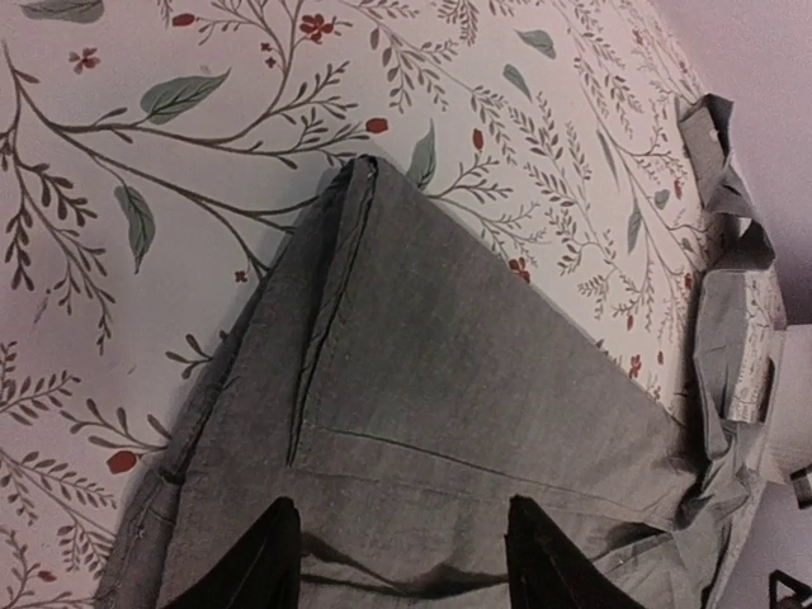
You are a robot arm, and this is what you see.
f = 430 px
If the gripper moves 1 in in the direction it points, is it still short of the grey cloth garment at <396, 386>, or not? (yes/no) yes
